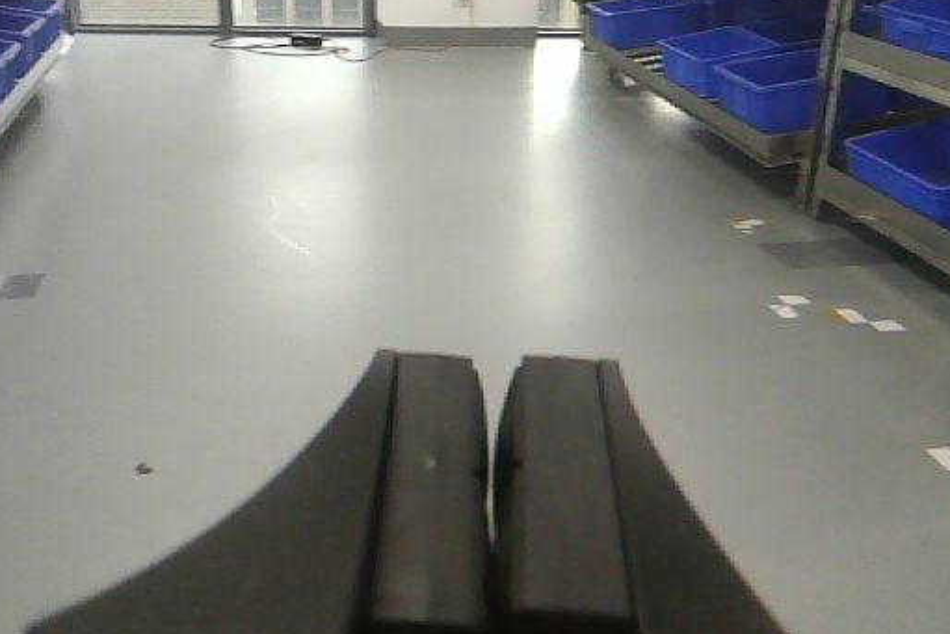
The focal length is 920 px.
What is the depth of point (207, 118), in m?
3.57
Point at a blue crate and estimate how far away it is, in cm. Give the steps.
Pixel: (681, 60)
Edge pixels: (664, 72), (781, 47)
Apparent size = √((781 - 664)² + (72 - 47)²) = 120 px
True size ≈ 42.2 cm
Depth = focal length × true size / apparent size = 920 × 42.2 / 120 = 323.5 cm
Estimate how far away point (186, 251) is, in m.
2.35
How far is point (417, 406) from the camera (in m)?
0.10
